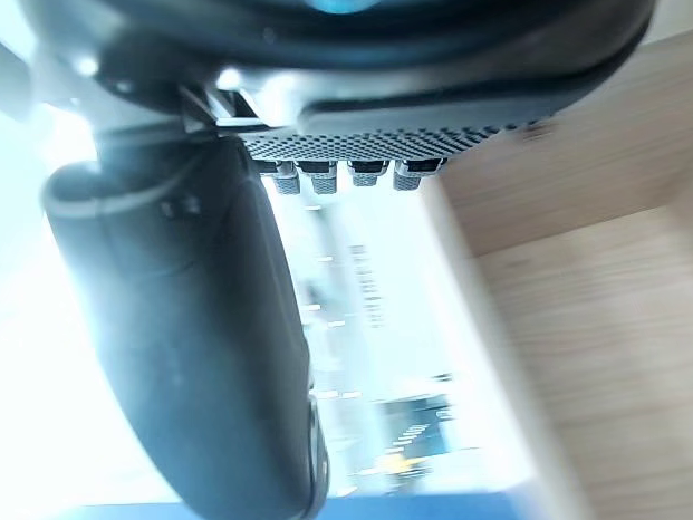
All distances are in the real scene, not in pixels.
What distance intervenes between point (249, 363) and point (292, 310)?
15 millimetres

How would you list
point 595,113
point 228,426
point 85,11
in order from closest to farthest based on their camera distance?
point 85,11
point 228,426
point 595,113

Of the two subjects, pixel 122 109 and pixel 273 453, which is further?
pixel 273 453

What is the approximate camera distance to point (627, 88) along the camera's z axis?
0.926 ft

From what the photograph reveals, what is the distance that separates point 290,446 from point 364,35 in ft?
0.26

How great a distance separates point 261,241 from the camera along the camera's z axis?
6.4cm

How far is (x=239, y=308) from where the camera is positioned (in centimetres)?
6.1

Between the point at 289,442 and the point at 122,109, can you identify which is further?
the point at 289,442

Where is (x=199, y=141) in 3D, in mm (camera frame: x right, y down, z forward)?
(-23, -19, 53)

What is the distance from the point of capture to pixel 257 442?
0.225 feet

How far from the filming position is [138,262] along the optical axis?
0.05m

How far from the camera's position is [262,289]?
0.06 meters

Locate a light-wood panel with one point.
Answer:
[614,270]

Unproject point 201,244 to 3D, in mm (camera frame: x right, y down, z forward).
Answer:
(-23, -2, 53)

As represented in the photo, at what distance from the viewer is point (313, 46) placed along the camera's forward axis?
4.6 cm

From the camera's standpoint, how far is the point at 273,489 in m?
0.07

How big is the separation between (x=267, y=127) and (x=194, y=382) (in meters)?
0.05

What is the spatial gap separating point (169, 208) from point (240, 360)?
30 millimetres
